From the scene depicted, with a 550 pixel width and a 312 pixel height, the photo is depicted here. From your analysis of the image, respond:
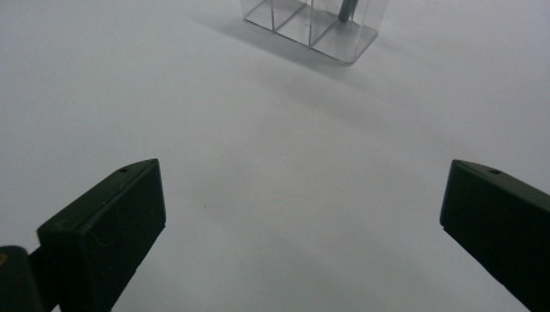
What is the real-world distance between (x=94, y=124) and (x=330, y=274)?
0.709 ft

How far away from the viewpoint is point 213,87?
244mm

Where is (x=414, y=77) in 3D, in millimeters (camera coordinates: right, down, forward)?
(119, -67, 239)

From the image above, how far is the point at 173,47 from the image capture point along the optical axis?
0.274 m

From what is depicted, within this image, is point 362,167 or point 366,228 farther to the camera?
point 362,167

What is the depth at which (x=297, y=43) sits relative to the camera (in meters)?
0.268

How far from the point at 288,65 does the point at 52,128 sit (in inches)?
8.12

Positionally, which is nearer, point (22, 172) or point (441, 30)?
point (22, 172)

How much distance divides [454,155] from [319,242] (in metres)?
0.117

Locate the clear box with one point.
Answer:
(311, 25)

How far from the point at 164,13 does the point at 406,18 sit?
253 mm

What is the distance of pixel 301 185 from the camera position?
7.65 inches

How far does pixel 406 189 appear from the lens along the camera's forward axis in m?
0.189

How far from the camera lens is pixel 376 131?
0.699 feet

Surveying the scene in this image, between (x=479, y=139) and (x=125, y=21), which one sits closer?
(x=479, y=139)

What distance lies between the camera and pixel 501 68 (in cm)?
24.0

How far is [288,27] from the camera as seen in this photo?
0.849ft

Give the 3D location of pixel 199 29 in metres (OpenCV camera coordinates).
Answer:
(-0.077, -0.129, 0.287)
